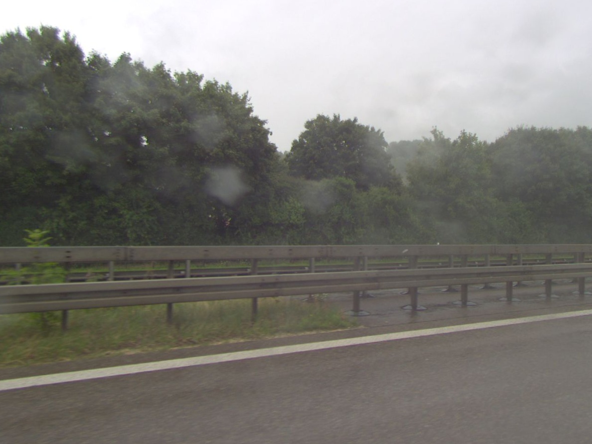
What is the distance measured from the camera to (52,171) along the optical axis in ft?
87.2

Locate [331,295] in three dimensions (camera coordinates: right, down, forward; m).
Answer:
(0.58, 1.15, 7.94)

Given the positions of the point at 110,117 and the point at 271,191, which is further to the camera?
the point at 271,191

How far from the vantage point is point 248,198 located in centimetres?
3264

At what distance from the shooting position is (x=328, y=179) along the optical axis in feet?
117

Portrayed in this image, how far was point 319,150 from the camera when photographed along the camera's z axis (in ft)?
141

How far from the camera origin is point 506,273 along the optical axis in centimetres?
971

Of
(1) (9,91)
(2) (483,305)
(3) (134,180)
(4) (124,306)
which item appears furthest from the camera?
(3) (134,180)

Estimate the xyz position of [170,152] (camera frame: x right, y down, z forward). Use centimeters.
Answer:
(-754, -398, 2972)

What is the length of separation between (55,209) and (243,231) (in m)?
10.8

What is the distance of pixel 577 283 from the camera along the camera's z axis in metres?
11.4

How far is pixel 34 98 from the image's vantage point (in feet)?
85.9

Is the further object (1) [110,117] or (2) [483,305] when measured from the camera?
(1) [110,117]

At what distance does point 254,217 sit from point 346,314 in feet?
81.2

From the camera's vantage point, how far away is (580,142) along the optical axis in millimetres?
49056

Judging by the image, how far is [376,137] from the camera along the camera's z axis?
1729 inches

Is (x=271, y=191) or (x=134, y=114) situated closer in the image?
(x=134, y=114)

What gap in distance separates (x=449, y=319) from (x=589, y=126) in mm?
53221

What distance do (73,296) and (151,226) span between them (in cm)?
2418

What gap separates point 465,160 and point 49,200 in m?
31.4

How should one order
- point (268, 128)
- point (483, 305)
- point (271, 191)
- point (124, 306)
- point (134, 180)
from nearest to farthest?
1. point (124, 306)
2. point (483, 305)
3. point (134, 180)
4. point (268, 128)
5. point (271, 191)

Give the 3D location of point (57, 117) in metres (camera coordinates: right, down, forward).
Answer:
(-12.48, -5.27, 26.19)

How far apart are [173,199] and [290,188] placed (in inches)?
326
